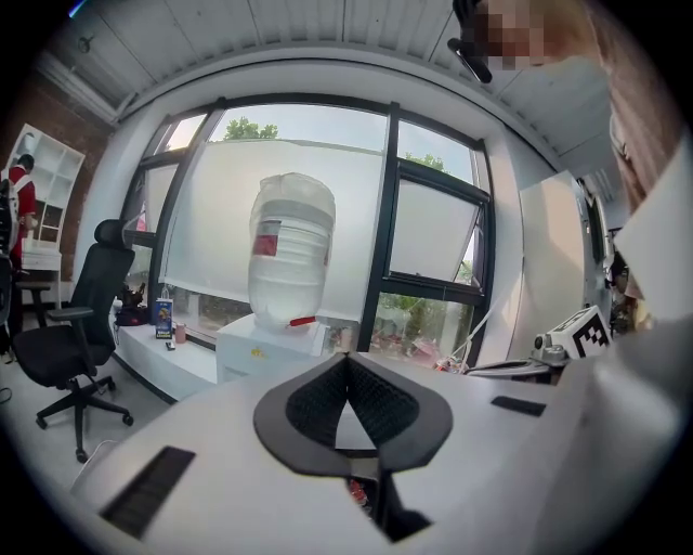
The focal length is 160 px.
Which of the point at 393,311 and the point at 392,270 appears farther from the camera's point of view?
the point at 393,311

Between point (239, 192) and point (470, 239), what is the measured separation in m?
1.841

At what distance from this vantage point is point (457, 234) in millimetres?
1139

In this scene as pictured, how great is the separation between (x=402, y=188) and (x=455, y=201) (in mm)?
478

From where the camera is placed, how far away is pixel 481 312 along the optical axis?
3.406 ft

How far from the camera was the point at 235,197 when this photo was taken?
984 millimetres

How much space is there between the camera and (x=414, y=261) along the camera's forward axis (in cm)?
110.2

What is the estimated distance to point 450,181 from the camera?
1.020m

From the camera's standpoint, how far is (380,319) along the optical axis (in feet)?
3.828

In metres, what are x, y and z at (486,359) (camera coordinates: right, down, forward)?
(1.039, 0.624, 0.898)

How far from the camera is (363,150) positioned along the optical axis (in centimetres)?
103.7

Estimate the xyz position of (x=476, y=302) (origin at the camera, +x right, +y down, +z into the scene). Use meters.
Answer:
(0.996, 0.216, 1.033)

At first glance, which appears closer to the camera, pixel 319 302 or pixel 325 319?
pixel 319 302

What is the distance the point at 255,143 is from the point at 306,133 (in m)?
0.422

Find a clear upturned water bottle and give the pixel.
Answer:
(289, 248)

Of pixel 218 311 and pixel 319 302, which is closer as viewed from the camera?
pixel 319 302

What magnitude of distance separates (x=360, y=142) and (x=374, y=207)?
557mm

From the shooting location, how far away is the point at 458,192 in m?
1.060
